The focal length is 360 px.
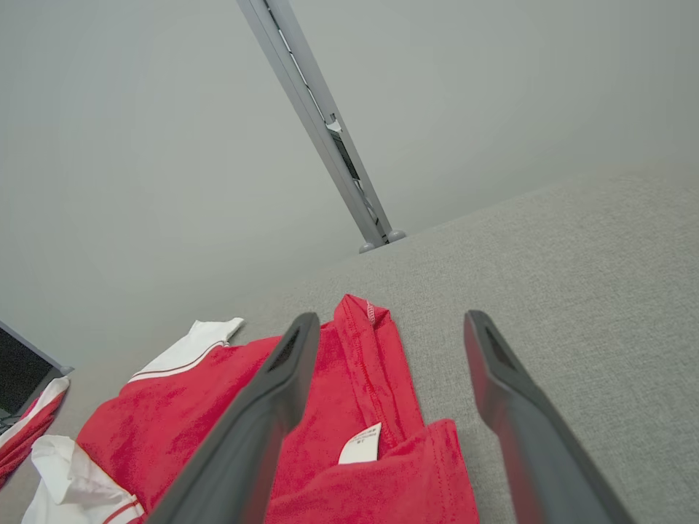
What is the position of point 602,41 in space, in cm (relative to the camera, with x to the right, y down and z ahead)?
(41.3, -36.4, 56.6)

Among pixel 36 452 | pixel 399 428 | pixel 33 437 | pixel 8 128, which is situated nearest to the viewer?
pixel 399 428

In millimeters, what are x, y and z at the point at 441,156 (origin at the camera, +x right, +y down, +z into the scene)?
(179, -204, 703)

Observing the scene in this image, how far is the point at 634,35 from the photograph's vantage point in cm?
55.4

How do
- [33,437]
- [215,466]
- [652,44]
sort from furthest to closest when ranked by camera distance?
[652,44], [33,437], [215,466]

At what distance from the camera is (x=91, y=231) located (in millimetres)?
842

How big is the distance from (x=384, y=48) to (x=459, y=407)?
1.946 ft

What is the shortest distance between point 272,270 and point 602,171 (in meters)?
0.67

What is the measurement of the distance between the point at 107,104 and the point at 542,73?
2.512 ft

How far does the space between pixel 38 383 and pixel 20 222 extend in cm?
148.9

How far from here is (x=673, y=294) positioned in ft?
0.76

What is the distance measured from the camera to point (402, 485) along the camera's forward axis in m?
0.19

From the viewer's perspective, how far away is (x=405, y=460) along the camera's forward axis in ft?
0.65

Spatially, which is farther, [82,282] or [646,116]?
[82,282]

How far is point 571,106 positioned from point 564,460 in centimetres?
74.2

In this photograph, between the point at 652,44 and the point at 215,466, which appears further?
the point at 652,44

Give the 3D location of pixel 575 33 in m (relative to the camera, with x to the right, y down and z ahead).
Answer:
(0.366, -0.373, 0.567)

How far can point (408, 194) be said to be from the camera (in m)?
0.75

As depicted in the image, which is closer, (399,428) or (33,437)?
(399,428)

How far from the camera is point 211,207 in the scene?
79.0 centimetres

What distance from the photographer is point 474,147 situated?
26.94 inches

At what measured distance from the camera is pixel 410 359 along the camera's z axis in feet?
0.94

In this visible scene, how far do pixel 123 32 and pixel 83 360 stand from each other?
0.89m
